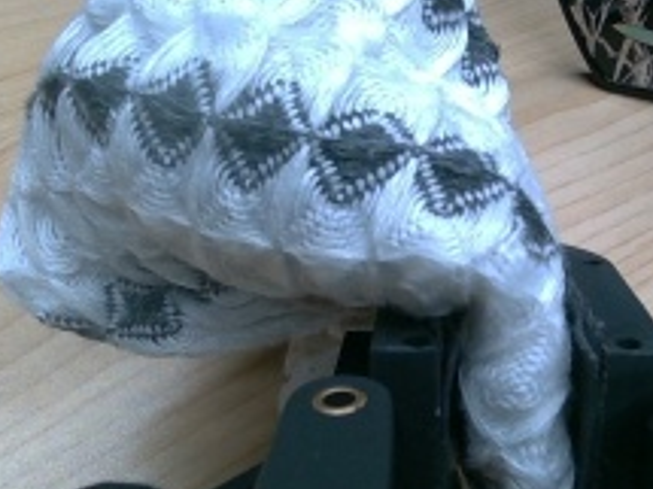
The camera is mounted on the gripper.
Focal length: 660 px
(1) How far away does pixel [1, 417] sit from the point where this was shot? [centimeters] Roughly is fine.
Solution: roughly 15 centimeters
(2) how far behind pixel [451, 34], depth-wise, is pixel [4, 183]? [centimeters] Roughly is fine.
Solution: roughly 11 centimeters
(3) Is pixel [502, 460] less than 3 centimeters away from where the picture was taken? Reply YES or NO.
Solution: NO
